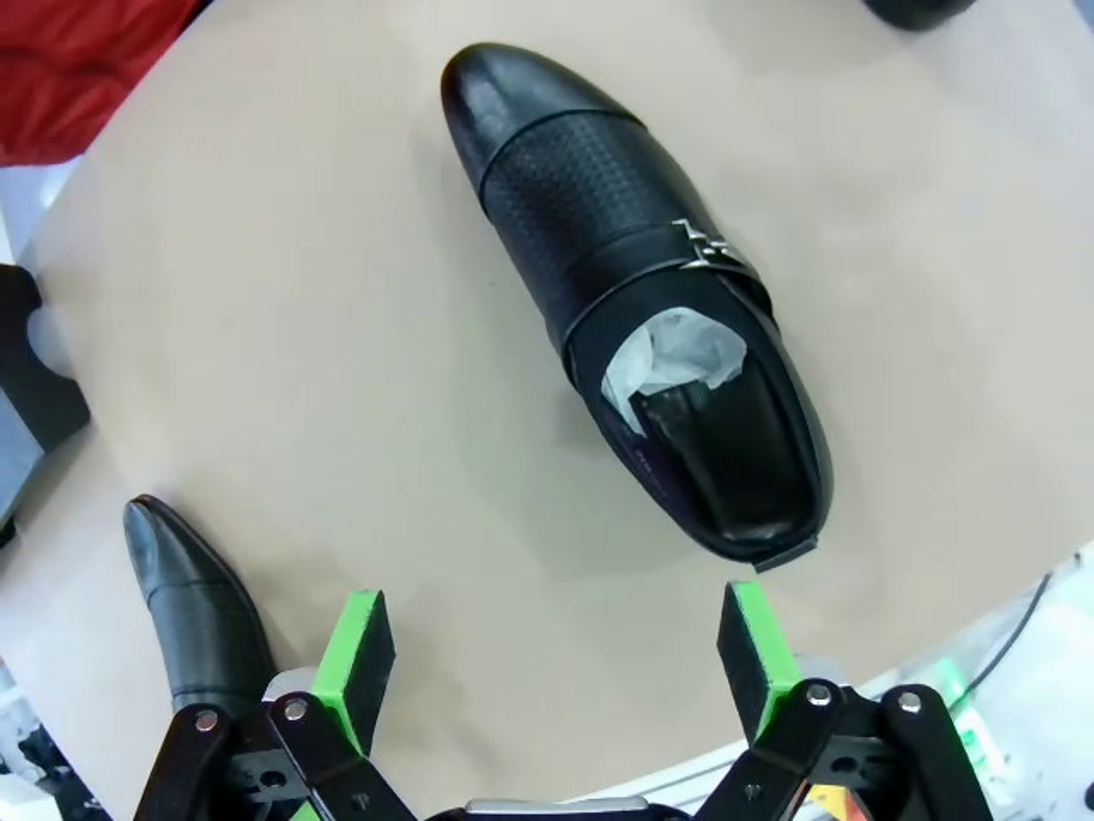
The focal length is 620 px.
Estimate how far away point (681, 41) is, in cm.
26.5
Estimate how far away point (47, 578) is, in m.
0.460
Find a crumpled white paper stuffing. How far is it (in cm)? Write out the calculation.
Location: (676, 360)
Edges: (608, 400), (725, 326)
Size in the image = sqrt((725 - 608)^2 + (400 - 326)^2) = 138 px
Real size ≈ 5.2 cm
Distance = focal length * real size / size in the image = 620 * 5.2 / 138 = 23.4 cm
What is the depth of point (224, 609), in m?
0.358
